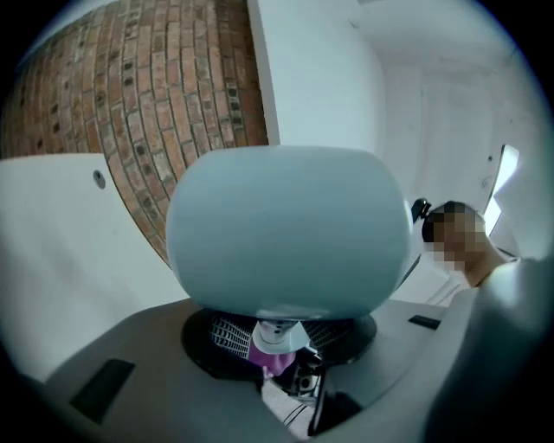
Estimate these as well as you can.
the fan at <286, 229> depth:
4.0 centimetres
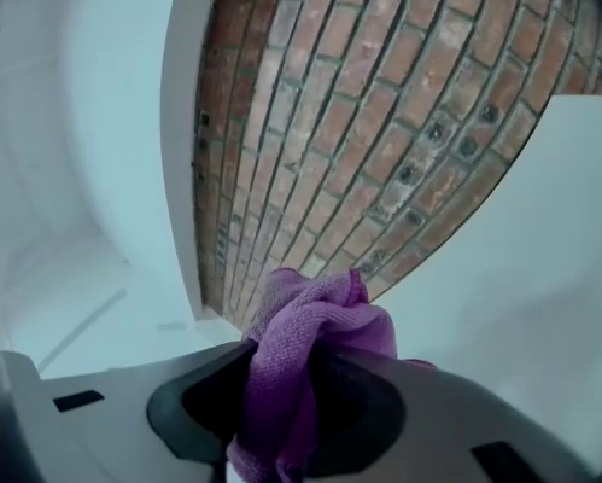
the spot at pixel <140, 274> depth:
124.2 centimetres
